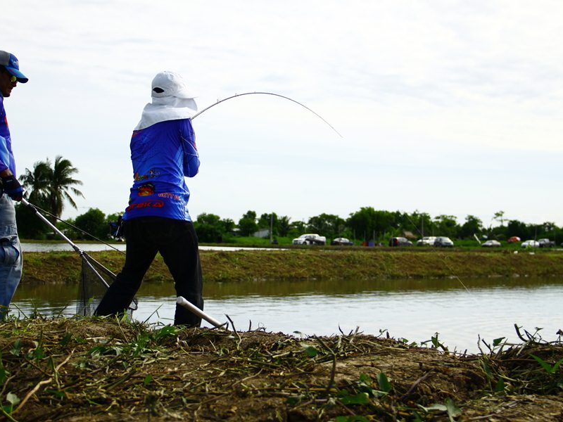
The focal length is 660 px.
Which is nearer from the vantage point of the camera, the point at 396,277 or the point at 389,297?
the point at 389,297

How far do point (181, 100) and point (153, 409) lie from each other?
314 cm

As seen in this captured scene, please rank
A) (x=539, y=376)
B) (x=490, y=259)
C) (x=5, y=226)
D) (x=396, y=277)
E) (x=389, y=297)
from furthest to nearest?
1. (x=490, y=259)
2. (x=396, y=277)
3. (x=389, y=297)
4. (x=5, y=226)
5. (x=539, y=376)

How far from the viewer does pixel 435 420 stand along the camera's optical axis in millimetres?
2314

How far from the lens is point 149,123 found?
479 centimetres

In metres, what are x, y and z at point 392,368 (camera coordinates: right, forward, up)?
(0.46, 2.77, -0.66)

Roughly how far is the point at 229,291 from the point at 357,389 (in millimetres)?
9784

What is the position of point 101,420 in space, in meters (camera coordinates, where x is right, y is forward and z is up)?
(-0.60, 2.20, -0.70)

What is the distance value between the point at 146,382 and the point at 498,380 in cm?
152

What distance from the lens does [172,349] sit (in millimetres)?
3157

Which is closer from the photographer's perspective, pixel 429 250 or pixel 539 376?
pixel 539 376

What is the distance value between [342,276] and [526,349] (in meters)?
14.7

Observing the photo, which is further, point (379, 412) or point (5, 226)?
point (5, 226)

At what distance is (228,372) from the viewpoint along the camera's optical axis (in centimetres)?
272

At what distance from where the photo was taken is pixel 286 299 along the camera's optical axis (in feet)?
35.3

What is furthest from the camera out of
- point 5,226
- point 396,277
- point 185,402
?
point 396,277

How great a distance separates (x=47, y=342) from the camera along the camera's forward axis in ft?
9.94

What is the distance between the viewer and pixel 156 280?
1342cm

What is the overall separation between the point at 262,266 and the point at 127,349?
13991 millimetres

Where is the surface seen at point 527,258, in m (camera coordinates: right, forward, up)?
(10.28, 27.77, -1.99)

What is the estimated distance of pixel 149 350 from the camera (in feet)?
9.90

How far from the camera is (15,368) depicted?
2.69 m

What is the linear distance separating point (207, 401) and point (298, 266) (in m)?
15.7
